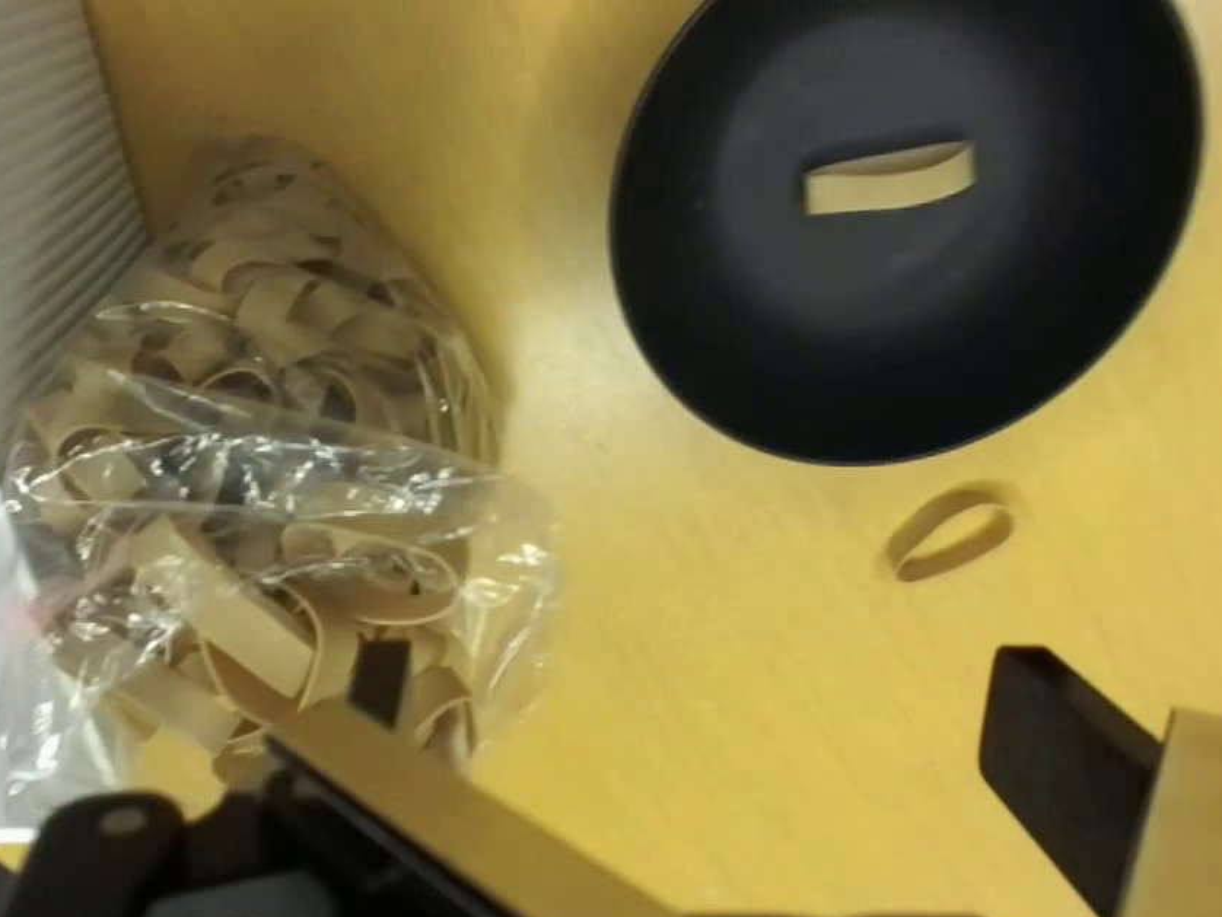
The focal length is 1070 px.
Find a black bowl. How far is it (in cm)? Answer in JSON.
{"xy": [862, 333], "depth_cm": 39.7}
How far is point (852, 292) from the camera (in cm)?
39.3
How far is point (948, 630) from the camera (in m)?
0.483
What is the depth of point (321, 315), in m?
0.319
